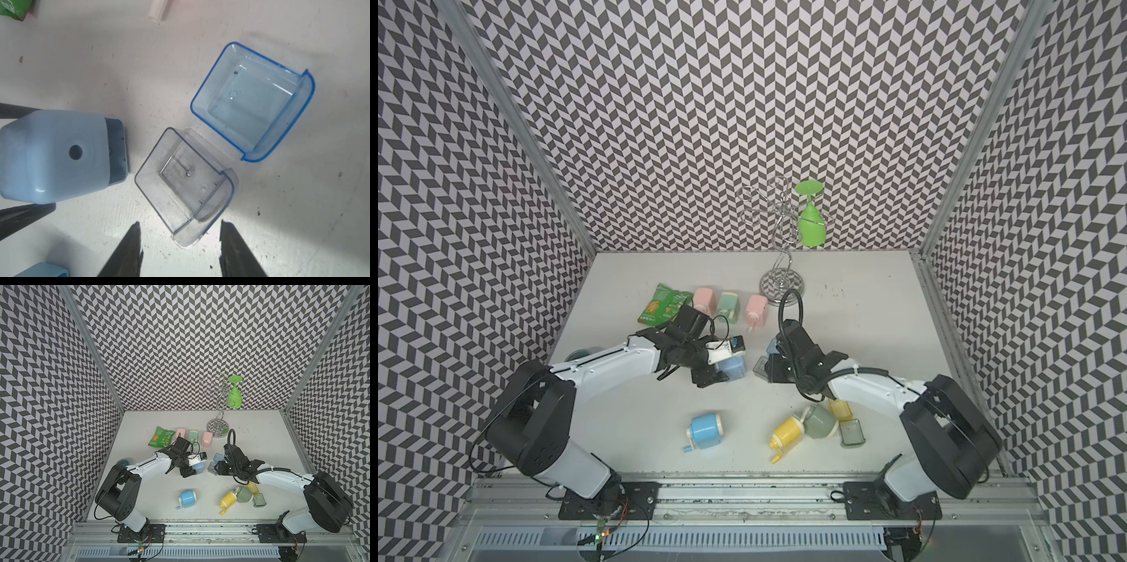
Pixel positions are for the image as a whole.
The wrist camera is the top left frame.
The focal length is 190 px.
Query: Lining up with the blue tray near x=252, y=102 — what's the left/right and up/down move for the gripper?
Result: 56 mm right and 39 mm up, then it's aligned.
